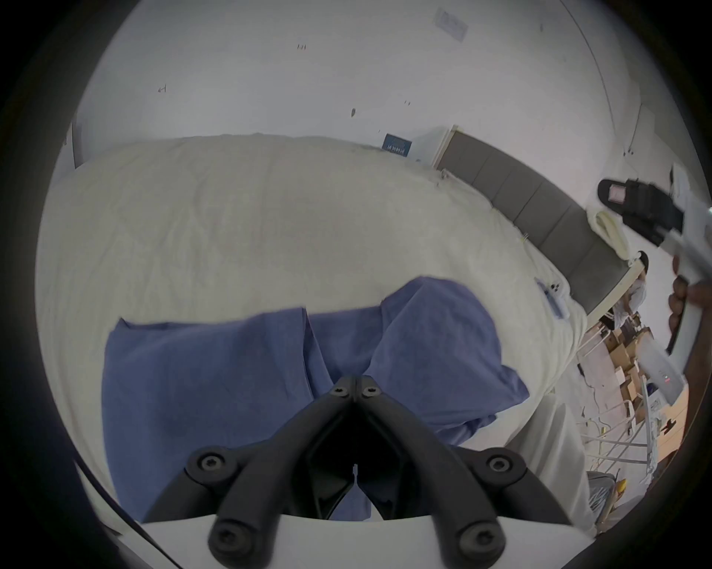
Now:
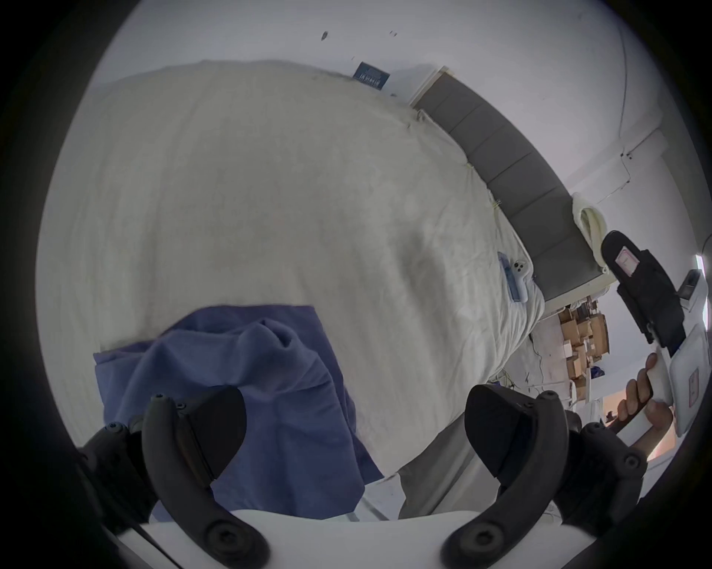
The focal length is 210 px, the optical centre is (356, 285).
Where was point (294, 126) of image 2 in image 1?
[354, 187]
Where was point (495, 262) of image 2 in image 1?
[533, 285]
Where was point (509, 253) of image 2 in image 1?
[544, 278]
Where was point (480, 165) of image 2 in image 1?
[503, 207]
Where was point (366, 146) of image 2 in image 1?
[410, 202]
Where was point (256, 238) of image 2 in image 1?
[347, 259]
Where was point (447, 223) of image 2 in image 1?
[485, 256]
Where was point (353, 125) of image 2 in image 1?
[395, 187]
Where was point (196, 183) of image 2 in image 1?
[291, 219]
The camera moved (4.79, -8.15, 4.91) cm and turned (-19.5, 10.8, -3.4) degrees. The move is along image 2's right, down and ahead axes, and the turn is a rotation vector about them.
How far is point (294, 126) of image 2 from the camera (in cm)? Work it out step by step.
In image 1: (354, 187)
Lens distortion: too large to triangulate
Depth ~ 30.9 cm
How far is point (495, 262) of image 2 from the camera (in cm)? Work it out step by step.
In image 1: (533, 285)
Lens distortion: too large to triangulate
Depth ~ 49.1 cm
